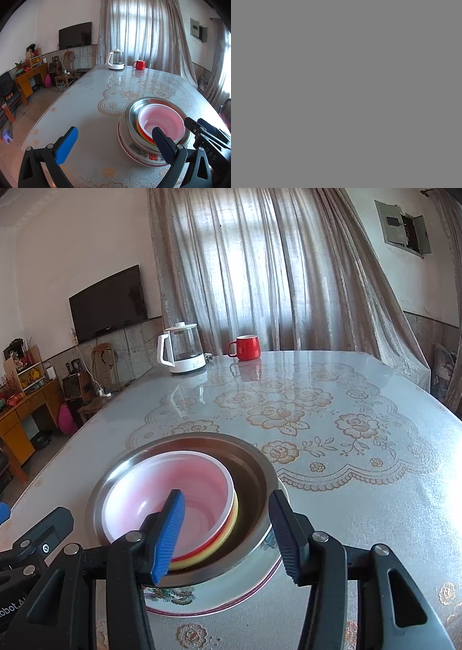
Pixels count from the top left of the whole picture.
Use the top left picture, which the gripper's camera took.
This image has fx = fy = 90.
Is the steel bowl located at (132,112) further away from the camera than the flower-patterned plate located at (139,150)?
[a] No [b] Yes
b
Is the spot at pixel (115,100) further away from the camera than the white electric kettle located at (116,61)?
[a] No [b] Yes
a
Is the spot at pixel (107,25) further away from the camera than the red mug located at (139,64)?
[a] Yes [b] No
a
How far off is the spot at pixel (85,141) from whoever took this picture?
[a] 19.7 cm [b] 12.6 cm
a
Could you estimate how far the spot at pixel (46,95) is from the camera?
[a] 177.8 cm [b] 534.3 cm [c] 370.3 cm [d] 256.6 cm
a
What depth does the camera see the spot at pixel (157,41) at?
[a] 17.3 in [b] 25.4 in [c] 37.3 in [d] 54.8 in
d
